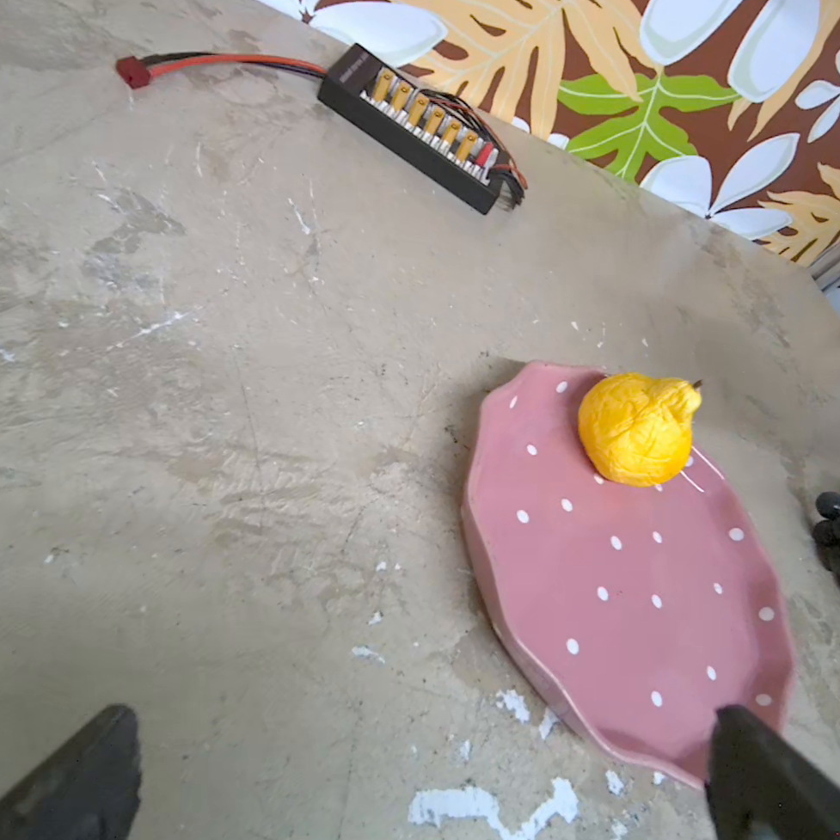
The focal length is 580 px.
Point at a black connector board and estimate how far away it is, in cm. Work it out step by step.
Location: (413, 117)
Edge pixels: (336, 62), (492, 171)
Size in pixels = √((492 - 336)² + (171 - 62)²) = 190 px
Physical size ≈ 12.7 cm
Depth = focal length · physical size / size in pixels = 580 · 12.7 / 190 = 38.8 cm
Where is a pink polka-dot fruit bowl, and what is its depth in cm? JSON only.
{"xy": [631, 594], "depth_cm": 27.8}
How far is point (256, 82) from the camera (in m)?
0.37
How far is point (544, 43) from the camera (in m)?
0.52
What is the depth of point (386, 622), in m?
0.22
